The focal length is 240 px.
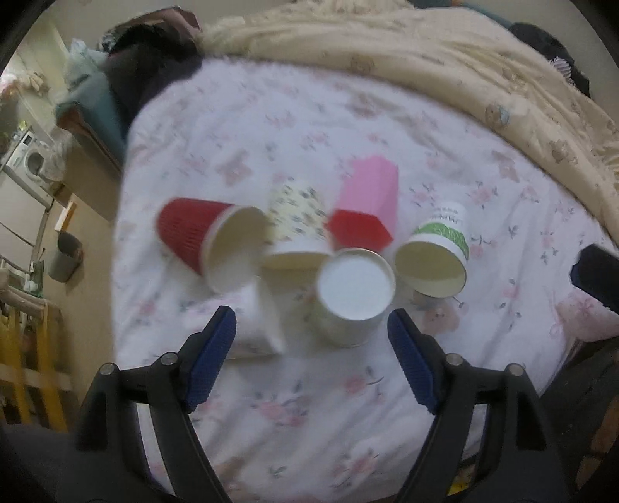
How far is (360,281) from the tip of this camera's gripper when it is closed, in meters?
0.05

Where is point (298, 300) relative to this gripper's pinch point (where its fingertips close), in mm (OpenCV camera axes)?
(-12, 18, 108)

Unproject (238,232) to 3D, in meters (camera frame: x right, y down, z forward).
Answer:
(-0.065, -0.014, 0.205)

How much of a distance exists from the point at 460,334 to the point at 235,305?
0.698 feet

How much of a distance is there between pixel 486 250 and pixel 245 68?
2.190 ft

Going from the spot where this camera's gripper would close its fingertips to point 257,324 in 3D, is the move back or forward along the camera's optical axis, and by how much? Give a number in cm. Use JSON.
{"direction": "forward", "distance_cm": 3.4}

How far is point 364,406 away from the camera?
0.18 metres

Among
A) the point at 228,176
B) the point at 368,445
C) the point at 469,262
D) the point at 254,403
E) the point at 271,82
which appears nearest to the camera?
the point at 368,445

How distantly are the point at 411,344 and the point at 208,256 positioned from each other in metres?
0.16

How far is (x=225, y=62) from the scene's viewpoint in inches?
21.59

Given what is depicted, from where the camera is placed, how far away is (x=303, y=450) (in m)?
0.16

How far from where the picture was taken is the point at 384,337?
0.21 meters

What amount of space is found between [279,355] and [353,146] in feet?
0.96

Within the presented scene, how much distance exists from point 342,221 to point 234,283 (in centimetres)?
11.9

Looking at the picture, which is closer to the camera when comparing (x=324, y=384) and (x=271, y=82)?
(x=324, y=384)

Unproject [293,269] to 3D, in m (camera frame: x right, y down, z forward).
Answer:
(-0.018, 0.022, 0.249)

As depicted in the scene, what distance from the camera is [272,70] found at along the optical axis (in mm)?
459

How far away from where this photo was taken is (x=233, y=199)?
0.30 m

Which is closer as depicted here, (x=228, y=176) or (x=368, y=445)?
(x=368, y=445)

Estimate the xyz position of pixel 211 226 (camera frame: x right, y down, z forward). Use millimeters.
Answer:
(-82, -18, 183)

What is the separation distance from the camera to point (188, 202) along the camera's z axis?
230mm

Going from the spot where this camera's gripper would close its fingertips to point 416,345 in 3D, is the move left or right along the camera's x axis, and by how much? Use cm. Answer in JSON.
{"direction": "right", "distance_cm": 4.2}

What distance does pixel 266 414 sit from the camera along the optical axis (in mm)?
180

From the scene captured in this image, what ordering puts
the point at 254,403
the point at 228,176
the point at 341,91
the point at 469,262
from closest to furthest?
1. the point at 254,403
2. the point at 469,262
3. the point at 228,176
4. the point at 341,91

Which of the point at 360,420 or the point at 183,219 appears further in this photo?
the point at 183,219

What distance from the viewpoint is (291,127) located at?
0.35 m

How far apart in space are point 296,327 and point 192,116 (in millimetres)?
447
